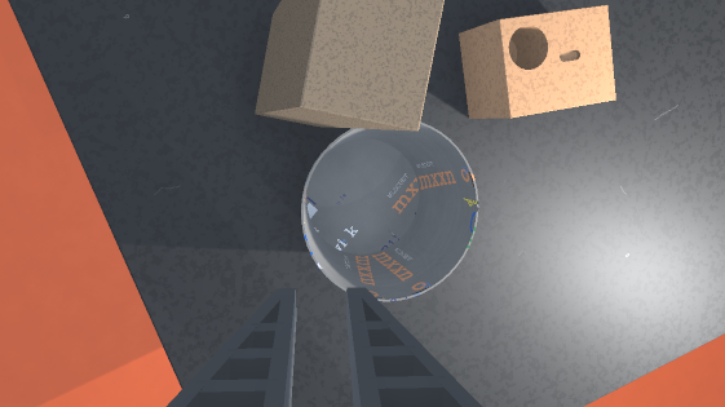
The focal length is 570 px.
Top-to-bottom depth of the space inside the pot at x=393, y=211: 0.08 meters
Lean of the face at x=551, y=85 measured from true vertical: 90°
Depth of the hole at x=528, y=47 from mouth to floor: 0.05 meters
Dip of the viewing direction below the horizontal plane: 73°
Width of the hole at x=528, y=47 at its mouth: 0.04 meters
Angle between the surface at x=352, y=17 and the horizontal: 0°
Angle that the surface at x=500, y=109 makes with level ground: 90°
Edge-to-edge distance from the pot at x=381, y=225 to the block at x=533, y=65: 0.06 meters
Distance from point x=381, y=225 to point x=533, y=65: 0.19 meters
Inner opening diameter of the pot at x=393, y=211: 0.14 meters
